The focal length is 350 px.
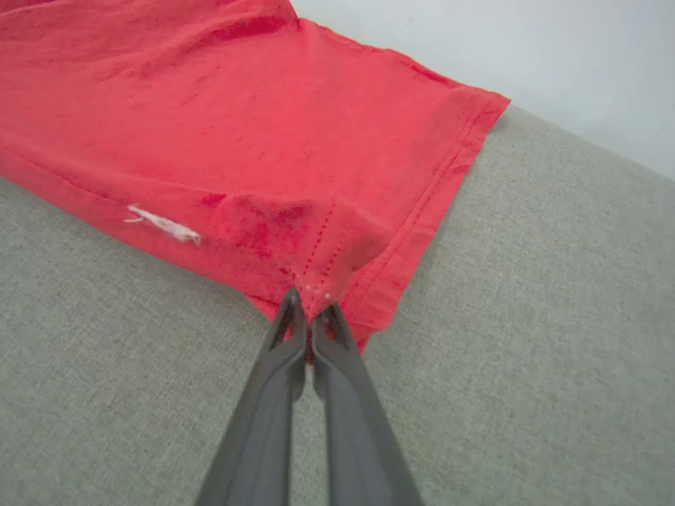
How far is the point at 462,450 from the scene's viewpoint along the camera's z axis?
143 mm

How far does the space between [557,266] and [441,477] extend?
0.438 ft

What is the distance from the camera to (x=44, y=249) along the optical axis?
0.503 feet

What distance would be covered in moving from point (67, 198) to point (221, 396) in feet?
0.41

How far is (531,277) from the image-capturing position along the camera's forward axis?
0.20 m

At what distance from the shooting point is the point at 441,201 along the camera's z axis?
0.686 feet

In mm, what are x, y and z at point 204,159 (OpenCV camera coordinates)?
(-74, -52, 188)

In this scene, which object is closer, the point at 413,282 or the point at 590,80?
the point at 413,282

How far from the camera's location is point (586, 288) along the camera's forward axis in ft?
0.65

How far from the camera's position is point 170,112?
20.4 cm

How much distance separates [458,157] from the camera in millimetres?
235

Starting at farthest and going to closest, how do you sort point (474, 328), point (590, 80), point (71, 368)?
point (590, 80), point (474, 328), point (71, 368)

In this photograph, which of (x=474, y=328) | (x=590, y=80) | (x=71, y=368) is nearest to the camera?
(x=71, y=368)

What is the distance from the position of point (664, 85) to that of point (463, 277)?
34.7 centimetres

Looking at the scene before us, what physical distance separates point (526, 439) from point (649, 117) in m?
0.39

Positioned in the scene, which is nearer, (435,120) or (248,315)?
(248,315)

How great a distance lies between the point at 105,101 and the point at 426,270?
0.701 ft

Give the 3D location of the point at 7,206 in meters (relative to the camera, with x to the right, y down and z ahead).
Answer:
(-0.168, -0.024, 0.160)

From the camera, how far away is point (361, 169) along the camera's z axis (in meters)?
0.21

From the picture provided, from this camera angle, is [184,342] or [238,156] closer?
[184,342]

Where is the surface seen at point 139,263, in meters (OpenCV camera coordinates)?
(-0.094, 0.005, 0.158)

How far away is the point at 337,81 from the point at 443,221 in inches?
5.25

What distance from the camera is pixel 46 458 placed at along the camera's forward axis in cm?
12.0
